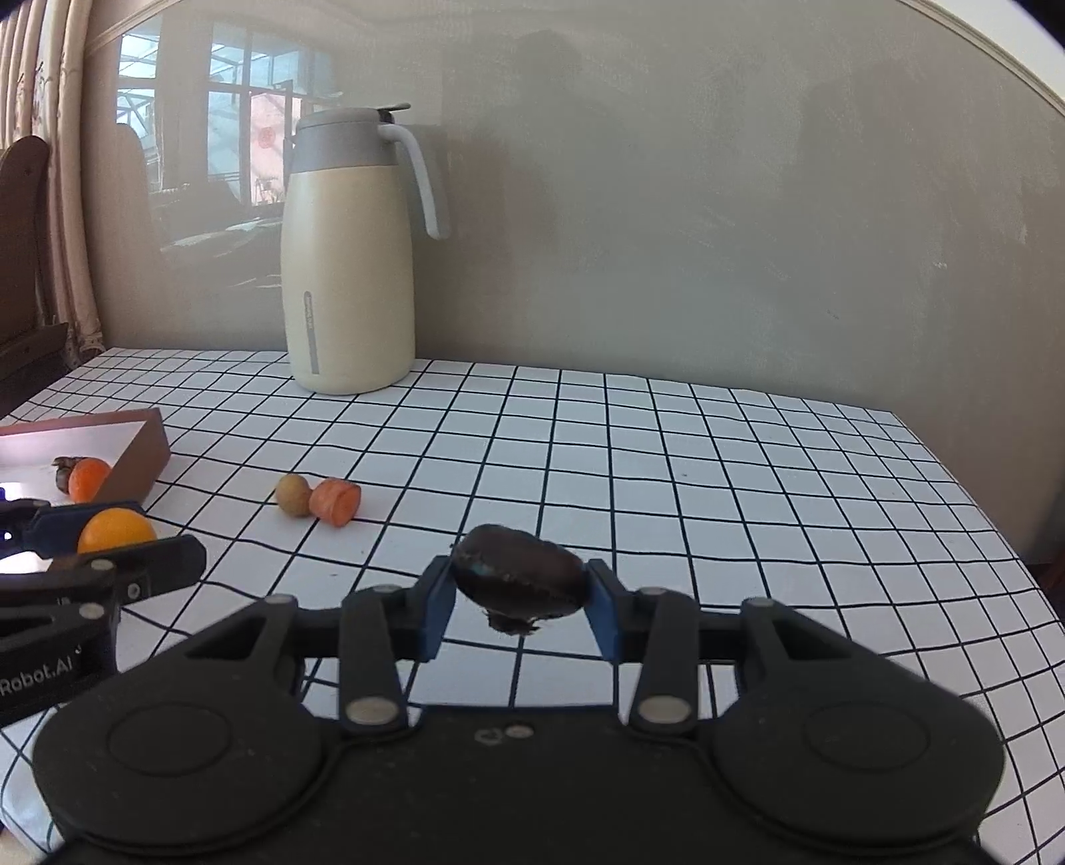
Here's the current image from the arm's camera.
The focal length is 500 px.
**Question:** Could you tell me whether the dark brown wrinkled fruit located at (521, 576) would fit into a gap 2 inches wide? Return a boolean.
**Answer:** True

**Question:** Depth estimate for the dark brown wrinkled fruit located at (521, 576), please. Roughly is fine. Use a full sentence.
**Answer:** The z-distance from the camera to the dark brown wrinkled fruit located at (521, 576) is 13 centimetres.

